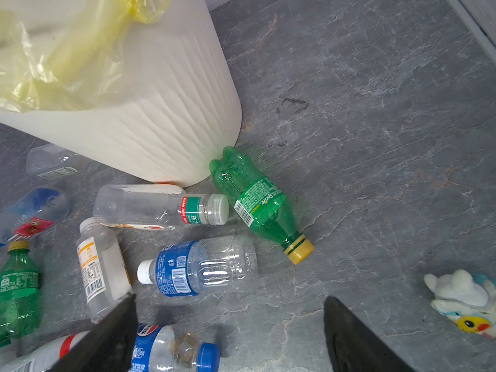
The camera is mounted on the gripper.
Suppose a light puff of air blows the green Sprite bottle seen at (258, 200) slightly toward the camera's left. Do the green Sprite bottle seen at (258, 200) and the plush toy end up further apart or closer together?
further apart
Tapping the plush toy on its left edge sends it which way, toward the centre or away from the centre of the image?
away from the centre
